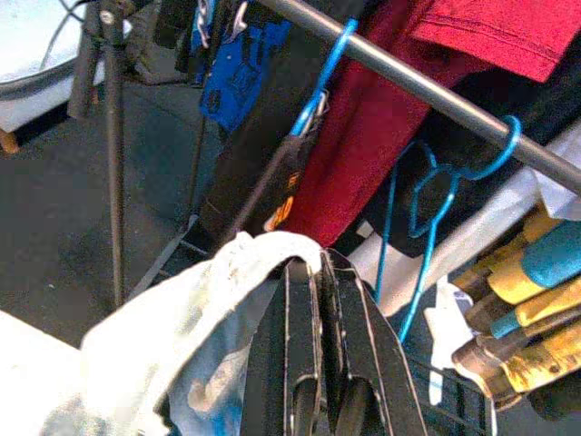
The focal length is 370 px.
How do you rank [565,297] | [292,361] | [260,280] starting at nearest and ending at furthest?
[292,361] < [260,280] < [565,297]

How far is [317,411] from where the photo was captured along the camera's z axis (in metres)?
0.066

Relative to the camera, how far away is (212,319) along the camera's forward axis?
0.331 ft

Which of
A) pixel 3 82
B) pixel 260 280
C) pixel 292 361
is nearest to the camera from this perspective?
pixel 292 361

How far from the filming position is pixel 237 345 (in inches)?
4.06

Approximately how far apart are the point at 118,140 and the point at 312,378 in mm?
512

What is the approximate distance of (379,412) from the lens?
0.208 ft

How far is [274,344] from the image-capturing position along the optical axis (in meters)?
0.072

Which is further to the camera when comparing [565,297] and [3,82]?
[3,82]

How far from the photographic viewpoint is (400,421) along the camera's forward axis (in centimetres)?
6.1

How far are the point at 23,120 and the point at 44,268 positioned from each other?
1.253ft

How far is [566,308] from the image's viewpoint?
1.578 feet

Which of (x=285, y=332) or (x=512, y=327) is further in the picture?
(x=512, y=327)

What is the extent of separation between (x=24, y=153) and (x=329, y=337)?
122.6 centimetres

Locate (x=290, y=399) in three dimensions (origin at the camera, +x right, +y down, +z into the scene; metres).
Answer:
(-0.001, 0.031, 0.062)

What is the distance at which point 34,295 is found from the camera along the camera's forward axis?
84.1cm

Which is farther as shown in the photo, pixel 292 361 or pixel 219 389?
pixel 219 389

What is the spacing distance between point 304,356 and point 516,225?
0.599 m

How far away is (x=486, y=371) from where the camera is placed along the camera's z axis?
56.7 cm

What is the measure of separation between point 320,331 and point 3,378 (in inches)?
37.59

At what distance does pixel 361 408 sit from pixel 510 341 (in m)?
0.579

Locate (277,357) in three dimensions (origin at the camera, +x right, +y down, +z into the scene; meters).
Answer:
(-0.003, 0.026, 0.069)

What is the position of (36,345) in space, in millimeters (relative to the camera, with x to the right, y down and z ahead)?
(-562, 276, 801)
